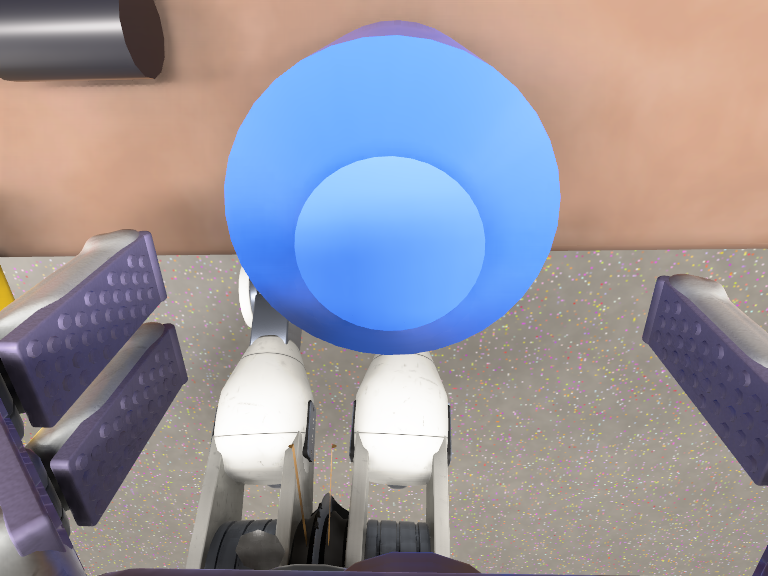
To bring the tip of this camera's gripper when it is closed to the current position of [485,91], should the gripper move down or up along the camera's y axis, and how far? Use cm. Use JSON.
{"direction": "up", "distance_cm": 4.1}

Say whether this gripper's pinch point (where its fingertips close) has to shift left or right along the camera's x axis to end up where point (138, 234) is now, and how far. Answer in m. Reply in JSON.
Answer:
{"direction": "left", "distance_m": 0.063}

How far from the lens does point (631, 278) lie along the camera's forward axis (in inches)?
43.63

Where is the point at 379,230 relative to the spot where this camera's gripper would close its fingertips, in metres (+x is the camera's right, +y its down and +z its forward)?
(-0.006, -0.015, -0.039)

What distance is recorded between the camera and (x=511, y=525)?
4.909 ft

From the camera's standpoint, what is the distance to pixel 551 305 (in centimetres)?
114.5

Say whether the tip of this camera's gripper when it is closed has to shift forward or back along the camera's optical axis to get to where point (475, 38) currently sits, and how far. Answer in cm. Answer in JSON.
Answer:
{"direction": "forward", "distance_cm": 4.4}

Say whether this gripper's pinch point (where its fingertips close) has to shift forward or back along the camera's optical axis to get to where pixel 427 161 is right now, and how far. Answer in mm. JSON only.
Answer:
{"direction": "back", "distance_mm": 42}

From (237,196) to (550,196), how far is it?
0.208 feet

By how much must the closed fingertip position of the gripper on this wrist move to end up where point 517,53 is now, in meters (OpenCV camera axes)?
(0.040, -0.085, 0.046)

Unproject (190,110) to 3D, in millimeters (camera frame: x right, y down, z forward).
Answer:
(-71, -65, 191)

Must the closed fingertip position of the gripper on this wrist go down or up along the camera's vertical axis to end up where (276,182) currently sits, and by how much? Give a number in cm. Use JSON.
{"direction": "up", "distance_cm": 2.5}

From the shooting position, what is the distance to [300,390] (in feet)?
1.875

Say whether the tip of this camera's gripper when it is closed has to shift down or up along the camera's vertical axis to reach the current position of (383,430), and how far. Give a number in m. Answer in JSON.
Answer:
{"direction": "down", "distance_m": 0.138}

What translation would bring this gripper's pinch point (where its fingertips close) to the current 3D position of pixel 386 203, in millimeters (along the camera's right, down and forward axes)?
(-5, -20, -41)

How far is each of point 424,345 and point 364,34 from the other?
2.67 inches

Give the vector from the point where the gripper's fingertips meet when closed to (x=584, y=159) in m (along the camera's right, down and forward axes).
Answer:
(0.069, -0.053, 0.063)

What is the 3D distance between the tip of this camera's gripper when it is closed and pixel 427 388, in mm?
433

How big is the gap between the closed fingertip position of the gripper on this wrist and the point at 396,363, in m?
0.445

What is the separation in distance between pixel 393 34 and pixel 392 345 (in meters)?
0.065
